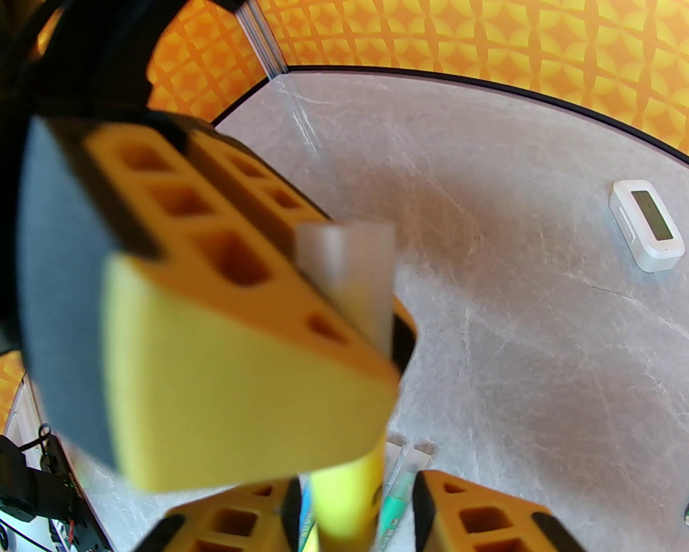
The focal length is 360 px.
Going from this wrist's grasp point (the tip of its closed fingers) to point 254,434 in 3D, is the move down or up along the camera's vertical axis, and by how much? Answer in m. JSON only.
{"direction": "up", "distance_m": 0.032}

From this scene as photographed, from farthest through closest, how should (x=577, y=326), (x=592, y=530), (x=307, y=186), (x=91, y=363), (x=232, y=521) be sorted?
(x=307, y=186)
(x=577, y=326)
(x=592, y=530)
(x=232, y=521)
(x=91, y=363)

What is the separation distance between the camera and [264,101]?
545mm

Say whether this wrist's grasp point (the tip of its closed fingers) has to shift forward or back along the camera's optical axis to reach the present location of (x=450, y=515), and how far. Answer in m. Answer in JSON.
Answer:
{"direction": "back", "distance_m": 0.025}

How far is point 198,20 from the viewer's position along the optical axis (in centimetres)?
45.7

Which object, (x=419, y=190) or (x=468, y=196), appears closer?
(x=468, y=196)

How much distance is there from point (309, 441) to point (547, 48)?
0.49 m

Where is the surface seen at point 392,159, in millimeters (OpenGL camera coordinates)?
(47, 149, -371)

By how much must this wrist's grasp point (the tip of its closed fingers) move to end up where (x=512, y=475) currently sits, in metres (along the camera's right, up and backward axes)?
(0.105, -0.068, -0.108)

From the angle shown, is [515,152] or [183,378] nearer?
[183,378]

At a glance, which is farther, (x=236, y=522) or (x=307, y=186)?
(x=307, y=186)

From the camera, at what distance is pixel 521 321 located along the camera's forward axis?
0.25 m

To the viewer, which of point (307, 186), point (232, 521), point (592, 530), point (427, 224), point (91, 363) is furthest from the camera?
point (307, 186)

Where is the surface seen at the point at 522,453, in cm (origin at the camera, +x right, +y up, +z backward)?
(11.6, -10.3, -20.2)

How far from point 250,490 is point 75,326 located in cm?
6.1

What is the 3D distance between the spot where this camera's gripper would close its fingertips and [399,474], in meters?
0.15

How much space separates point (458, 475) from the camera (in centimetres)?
20.9

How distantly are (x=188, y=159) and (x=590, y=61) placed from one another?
0.47m

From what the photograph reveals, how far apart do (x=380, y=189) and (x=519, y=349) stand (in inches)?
8.10

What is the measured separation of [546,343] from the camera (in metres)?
0.23

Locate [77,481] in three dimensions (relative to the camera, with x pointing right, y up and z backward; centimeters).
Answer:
(-32.6, -22.1, -28.7)

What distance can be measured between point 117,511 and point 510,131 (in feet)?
1.95

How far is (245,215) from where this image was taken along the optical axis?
64mm

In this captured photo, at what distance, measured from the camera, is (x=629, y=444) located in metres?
0.17

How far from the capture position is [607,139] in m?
0.30

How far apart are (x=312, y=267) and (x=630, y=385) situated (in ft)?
0.86

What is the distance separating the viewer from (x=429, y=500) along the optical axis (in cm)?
7.2
